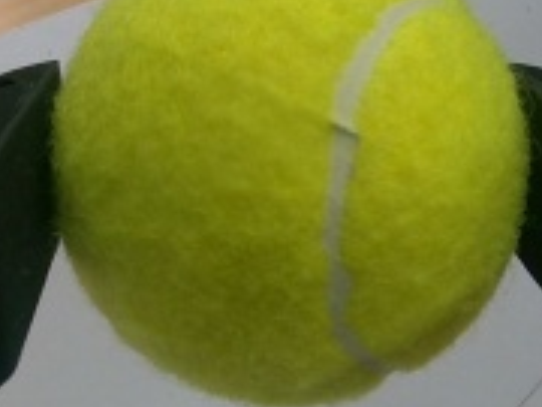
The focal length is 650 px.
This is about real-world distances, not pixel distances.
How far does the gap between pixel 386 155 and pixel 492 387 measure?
8.39 inches

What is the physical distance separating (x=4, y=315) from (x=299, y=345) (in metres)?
0.038

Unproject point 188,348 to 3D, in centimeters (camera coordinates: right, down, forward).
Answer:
(-1.1, 2.0, 9.0)

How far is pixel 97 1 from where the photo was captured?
1.186ft

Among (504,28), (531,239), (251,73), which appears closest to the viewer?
(251,73)

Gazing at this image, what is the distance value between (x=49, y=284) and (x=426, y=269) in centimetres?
19.8

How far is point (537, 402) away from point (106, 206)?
0.753ft

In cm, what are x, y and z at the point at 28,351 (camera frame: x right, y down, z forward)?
(-8.7, 5.3, 23.2)

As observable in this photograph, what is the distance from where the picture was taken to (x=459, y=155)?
0.268ft

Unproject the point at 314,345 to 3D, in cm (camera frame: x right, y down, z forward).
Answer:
(0.6, 1.8, 8.6)

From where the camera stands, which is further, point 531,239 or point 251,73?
point 531,239

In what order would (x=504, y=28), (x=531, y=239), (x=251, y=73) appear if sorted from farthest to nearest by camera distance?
(x=504, y=28), (x=531, y=239), (x=251, y=73)

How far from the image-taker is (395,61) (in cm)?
7.8

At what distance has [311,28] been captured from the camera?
7.8 centimetres

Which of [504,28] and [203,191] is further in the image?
[504,28]

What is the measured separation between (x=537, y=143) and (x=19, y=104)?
7.7cm

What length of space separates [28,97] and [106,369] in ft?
0.533

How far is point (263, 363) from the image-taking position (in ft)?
0.291

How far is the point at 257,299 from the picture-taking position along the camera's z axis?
83 millimetres

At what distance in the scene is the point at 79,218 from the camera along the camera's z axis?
3.61 inches

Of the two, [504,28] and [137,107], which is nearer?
[137,107]

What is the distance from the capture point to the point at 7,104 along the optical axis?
0.091 m

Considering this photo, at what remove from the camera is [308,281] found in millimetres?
81
